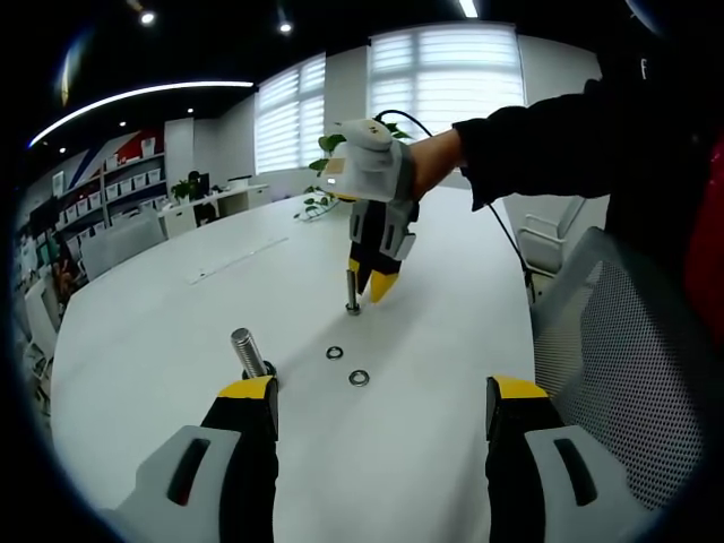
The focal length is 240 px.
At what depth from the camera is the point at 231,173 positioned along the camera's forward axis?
401.8 centimetres

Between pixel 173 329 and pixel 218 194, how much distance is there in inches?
118.06

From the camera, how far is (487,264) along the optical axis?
45.9 centimetres

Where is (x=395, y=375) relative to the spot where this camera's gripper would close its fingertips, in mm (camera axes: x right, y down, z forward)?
(14, 36, 104)

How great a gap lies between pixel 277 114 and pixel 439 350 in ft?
14.374

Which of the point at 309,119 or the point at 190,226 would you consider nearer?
the point at 190,226

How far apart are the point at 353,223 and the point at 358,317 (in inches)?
4.65

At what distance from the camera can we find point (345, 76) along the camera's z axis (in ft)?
7.390

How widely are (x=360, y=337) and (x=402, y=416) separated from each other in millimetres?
112

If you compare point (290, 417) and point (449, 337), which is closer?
point (290, 417)

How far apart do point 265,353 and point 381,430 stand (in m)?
0.152

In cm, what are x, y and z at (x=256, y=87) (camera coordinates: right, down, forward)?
(-224.6, -352.8, 298.2)

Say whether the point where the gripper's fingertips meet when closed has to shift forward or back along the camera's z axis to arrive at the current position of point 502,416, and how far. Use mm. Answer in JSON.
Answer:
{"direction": "back", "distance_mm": 43}

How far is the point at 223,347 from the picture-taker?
0.238m

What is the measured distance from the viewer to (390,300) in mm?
339

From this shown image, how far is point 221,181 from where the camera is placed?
13.966 feet

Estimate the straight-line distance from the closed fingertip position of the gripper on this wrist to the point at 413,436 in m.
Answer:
0.084

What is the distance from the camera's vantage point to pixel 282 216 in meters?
0.849

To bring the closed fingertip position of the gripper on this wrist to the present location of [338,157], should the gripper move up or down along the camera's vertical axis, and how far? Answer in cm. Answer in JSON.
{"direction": "up", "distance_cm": 16.5}

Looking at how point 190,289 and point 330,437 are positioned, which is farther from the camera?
point 190,289

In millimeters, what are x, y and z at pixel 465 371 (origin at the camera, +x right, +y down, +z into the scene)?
(89, 95, 219)

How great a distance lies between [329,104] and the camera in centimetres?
252.1

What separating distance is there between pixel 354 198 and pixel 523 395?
7.51 inches

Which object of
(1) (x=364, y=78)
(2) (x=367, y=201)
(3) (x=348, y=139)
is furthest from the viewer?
(1) (x=364, y=78)

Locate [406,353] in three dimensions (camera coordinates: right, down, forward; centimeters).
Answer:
(3.1, 8.1, 24.6)

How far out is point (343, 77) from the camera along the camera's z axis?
227.5cm

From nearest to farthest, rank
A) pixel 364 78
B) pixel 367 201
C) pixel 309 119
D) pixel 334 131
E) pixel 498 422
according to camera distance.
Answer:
pixel 498 422 → pixel 367 201 → pixel 364 78 → pixel 334 131 → pixel 309 119
